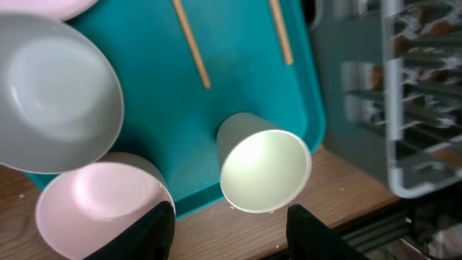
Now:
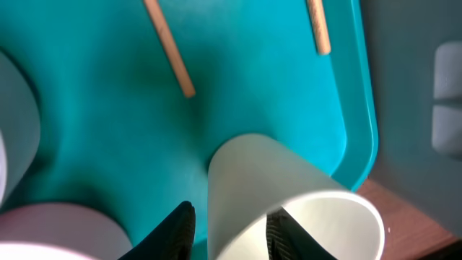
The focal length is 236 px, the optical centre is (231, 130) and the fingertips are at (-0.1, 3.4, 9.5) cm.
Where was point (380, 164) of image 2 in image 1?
[329, 136]
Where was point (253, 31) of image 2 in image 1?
[245, 50]
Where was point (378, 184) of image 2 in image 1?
[332, 153]
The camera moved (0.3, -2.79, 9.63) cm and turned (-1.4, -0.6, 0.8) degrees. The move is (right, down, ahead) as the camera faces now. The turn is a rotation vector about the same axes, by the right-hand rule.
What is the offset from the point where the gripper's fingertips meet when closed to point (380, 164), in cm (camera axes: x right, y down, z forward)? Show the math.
Match in image 1: (329, 136)
Lens distortion: small
Without the rotation = (329, 136) rotated by (1.4, 0.6, -0.8) degrees = (332, 129)
Parallax in x = 332 - 380 = -48 px
Pixels from centre = 332 - 231 = 101 px
Depth = (focal length × move right - pixels from centre × move ahead) / parallax = (236 × 0.3 - 101 × 9.63) / (-48) = (70.8 - 972.63) / (-48) = -901.83 / (-48) = 18.8 cm
Right of the camera = (x - centre x) × depth / focal length = (380 - 231) × 18.8 / 236 = 11.9 cm
Down from the camera = (y - centre y) × depth / focal length = (164 - 130) × 18.8 / 236 = 2.7 cm
From the fingertips = (right, down, depth) - fingertips = (11.9, 2.7, 18.8) - (-0.1, 3.4, 9.5) = (12.0, -0.7, 9.3) cm
Would the fingertips close on that exact spot? no
